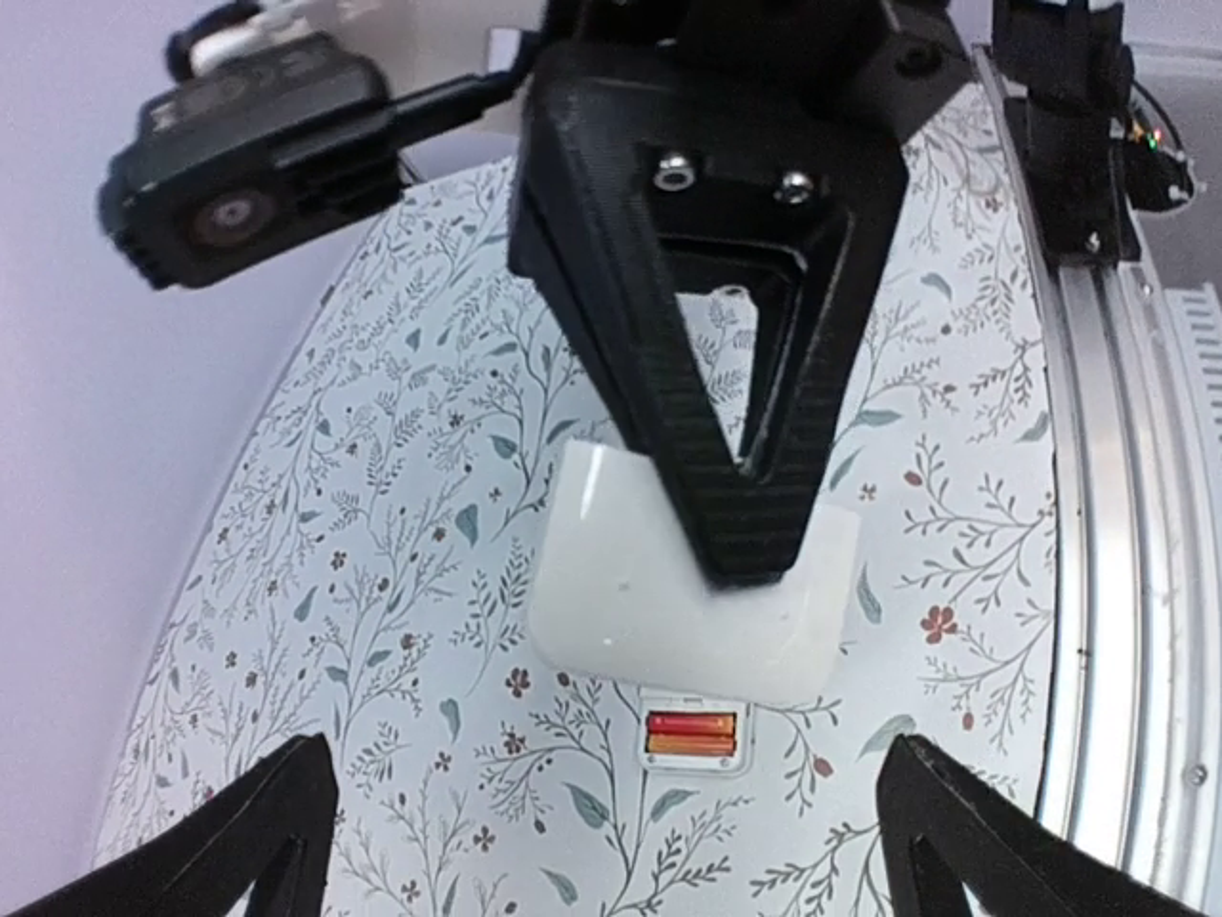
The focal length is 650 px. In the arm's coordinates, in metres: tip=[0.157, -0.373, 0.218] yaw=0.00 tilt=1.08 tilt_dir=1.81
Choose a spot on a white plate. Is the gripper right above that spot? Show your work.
White plate: at (688, 602)
Going straight down, the gripper lands at: (799, 809)
Error right in the image ≈ 0.016 m (measured parallel to the ground, though from here the point appears left of the landing spot)
Error up in the image ≈ 0.027 m
Image right, in the arm's axes = (cos(yaw), sin(yaw)) = (cos(0.00), sin(0.00)) = (1.000, 0.000)
Image up, in the arm's axes = (-sin(yaw), cos(yaw)) = (0.000, 1.000)
Move = error right * image right + error up * image up = 0.016 * (1.000, 0.000) + 0.027 * (0.000, 1.000) = (0.016, 0.027) m
Target = tip + move = (0.157, -0.373) + (0.016, 0.027) = (0.173, -0.346) m
Distance to move = sqrt(0.016^2 + 0.027^2) = 0.031 m
Lined up (within 0.02 m)? 0.031 >= 0.02, so no
